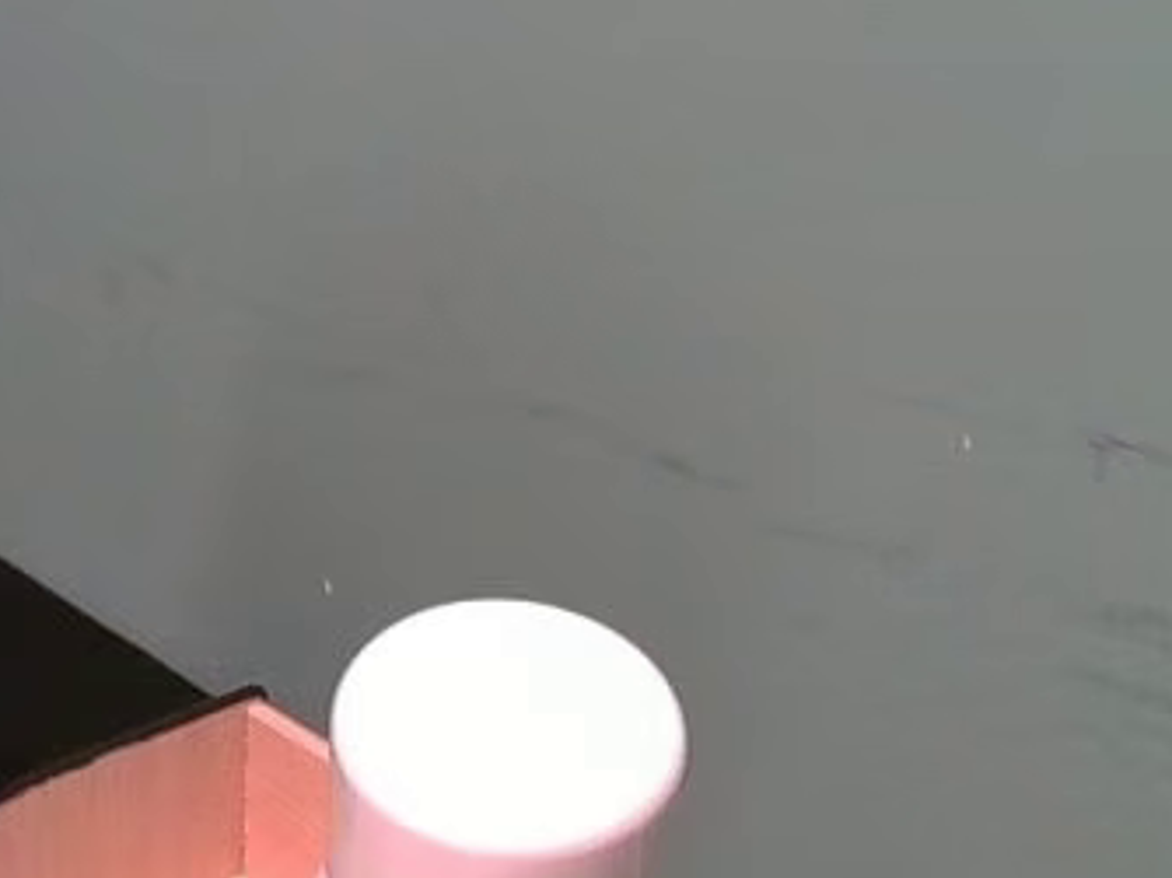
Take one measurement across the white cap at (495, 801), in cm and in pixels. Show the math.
True span ≈ 2.9 cm
Opposite edges: (338, 798), (667, 806)
Span in the image = √((667 − 338)² + (806 − 798)²) = 329 px
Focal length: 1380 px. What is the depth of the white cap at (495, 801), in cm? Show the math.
Depth = focal length × true span / span in the image = 1380 × 2.9 / 329 = 12.2 cm
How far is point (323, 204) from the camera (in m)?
0.51
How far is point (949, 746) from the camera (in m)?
0.39
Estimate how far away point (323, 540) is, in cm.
55.6
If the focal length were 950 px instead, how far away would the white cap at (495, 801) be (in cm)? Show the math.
Depth = focal length × true span / span in the image = 950 × 2.9 / 329 = 8.4 cm
